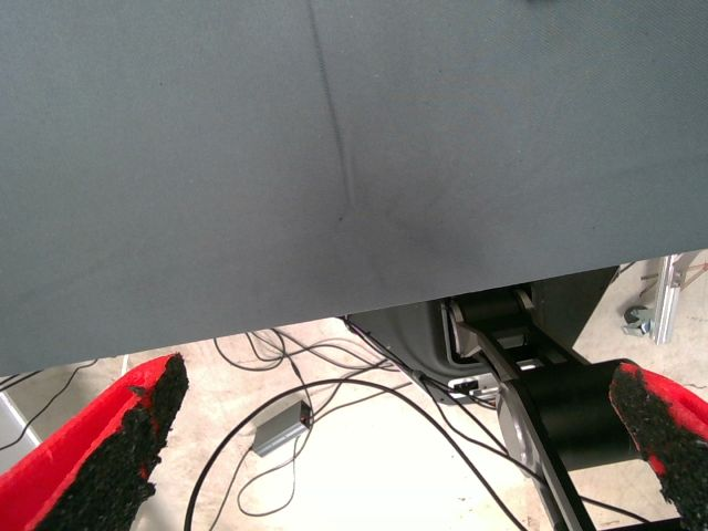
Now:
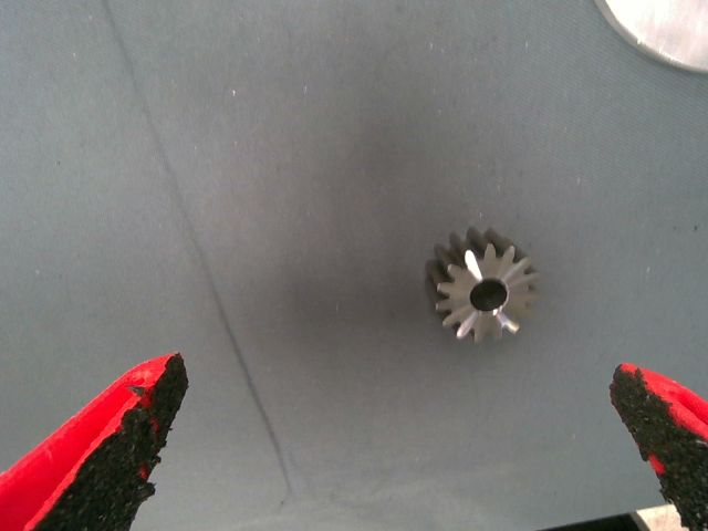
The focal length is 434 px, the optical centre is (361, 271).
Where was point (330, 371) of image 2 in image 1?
[400, 57]
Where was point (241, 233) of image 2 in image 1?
out of view
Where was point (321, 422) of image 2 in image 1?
[386, 121]
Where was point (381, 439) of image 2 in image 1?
[439, 147]
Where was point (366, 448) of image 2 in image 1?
[425, 157]
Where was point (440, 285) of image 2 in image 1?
out of view
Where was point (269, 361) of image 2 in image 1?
[344, 41]
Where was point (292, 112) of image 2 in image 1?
out of view
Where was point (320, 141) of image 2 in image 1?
out of view
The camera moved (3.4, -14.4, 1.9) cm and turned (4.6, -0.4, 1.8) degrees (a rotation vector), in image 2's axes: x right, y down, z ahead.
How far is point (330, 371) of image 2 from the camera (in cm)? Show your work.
Match in image 1: (400, 57)
Lens distortion: small
With the camera's turn undone = (400, 57) rotated by (-4.6, 0.4, -1.8) degrees = (396, 98)
Shift in y = 98 - 371 = -273 px
Pixels from centre = 98 - 271 = -173 px
Depth = (focal length × move down - pixels from centre × move ahead) / shift = (434 × (-14.4) - (-173) × 1.9) / (-273) = (-6249.6 - (-328.7)) / (-273) = -5920.9 / (-273) = 21.7 cm
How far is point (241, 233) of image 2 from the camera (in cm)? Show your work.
Match in image 1: out of view, so can't triangulate
Depth by eye ≈ 18.6 cm
